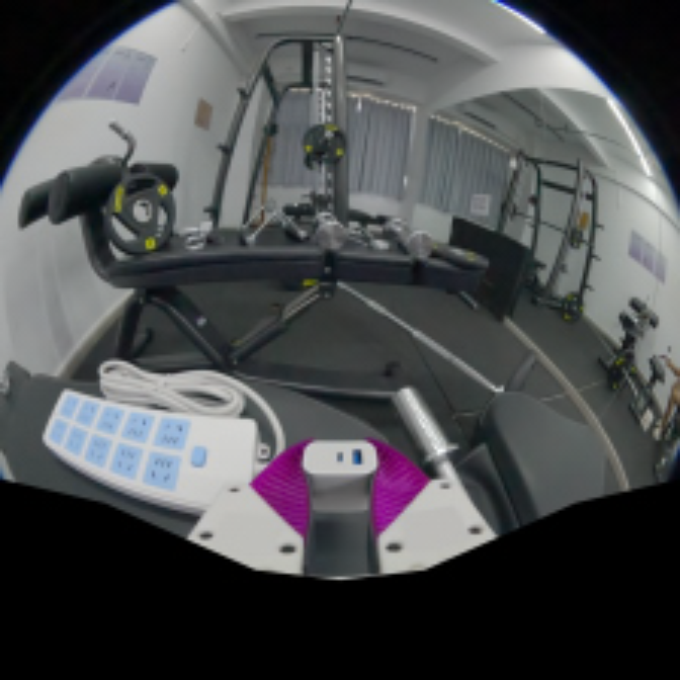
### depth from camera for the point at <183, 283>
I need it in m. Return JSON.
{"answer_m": 0.56}

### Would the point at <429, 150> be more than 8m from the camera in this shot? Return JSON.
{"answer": false}

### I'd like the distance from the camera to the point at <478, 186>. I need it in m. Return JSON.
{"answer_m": 3.82}

